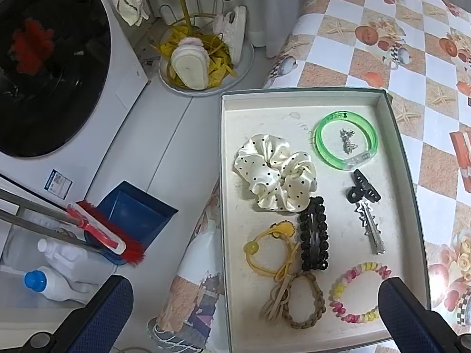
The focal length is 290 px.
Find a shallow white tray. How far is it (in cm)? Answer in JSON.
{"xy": [289, 114], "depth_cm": 36.2}
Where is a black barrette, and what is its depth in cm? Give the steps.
Position in the image: (313, 221)
Endpoints: (311, 197), (316, 269)
Size in pixels = √((316 − 311)² + (269 − 197)²) = 72 px
True size ≈ 7.8 cm
Distance from the camera = focal length × true size ÷ size in pixels = 290 × 7.8 ÷ 72 = 31.4 cm
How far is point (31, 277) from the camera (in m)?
0.60
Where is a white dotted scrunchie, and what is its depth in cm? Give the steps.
Position in the image: (281, 179)
Endpoints: (237, 153), (310, 196)
Size in pixels = √((310 − 237)² + (196 − 153)²) = 85 px
True size ≈ 9.5 cm
Distance from the camera = focal length × true size ÷ size in pixels = 290 × 9.5 ÷ 85 = 32.4 cm
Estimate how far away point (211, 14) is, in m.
1.00
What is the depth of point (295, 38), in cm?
42.5
